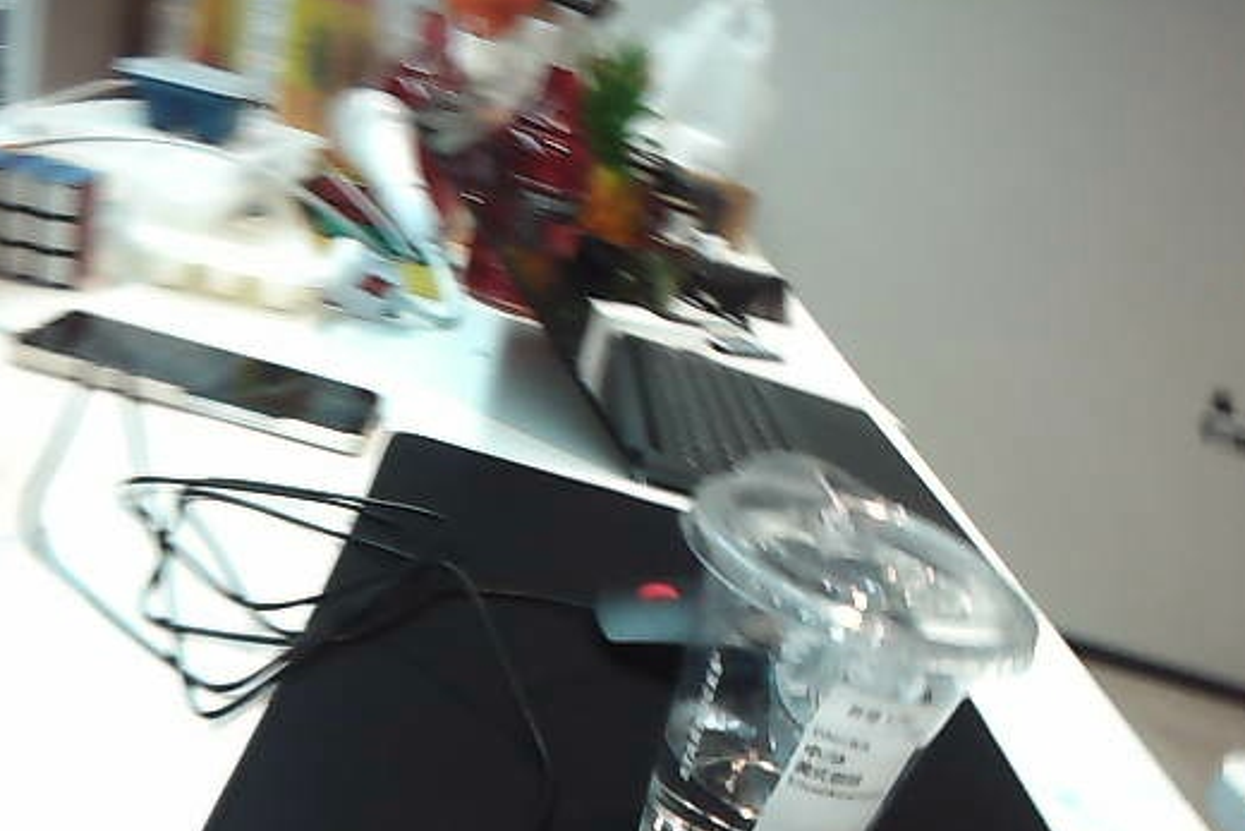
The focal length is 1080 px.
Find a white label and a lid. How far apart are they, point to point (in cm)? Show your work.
White label: at (860, 741), depth ≈ 26.8 cm
Lid: at (796, 537), depth ≈ 27.6 cm
Offset across the image ≈ 5.2 cm
Depth offset = 27.6 - 26.8 = 0.8 cm
Distance = √(offset across the image² + depth offset²) = √(5.2² + 0.8²) = 5.3 cm
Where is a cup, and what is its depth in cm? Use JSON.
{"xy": [848, 616], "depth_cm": 25.3}
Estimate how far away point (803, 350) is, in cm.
109.8
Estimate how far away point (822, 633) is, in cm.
25.4
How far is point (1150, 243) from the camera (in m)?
2.476
